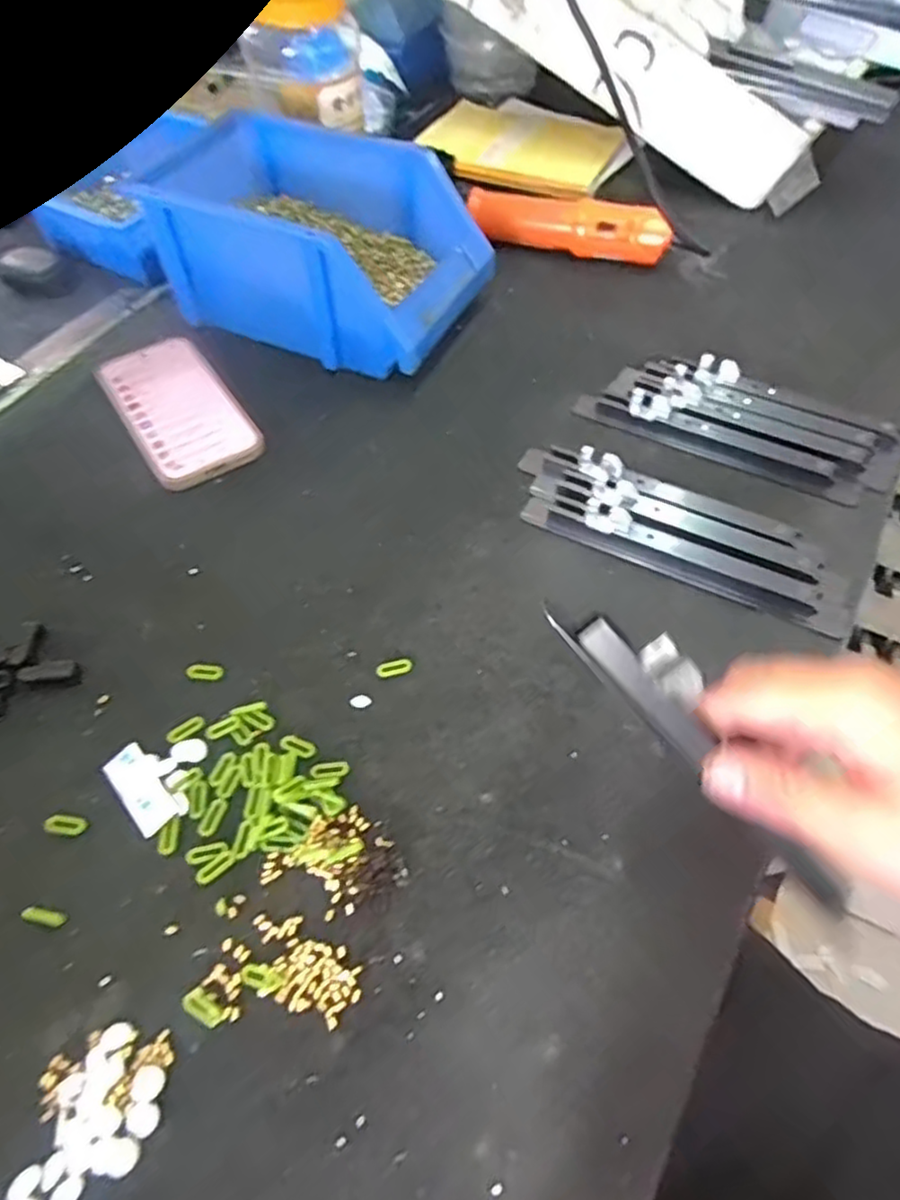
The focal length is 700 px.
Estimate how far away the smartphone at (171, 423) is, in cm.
54.1
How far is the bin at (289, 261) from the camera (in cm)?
57.1
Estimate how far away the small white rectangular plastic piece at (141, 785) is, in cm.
36.9
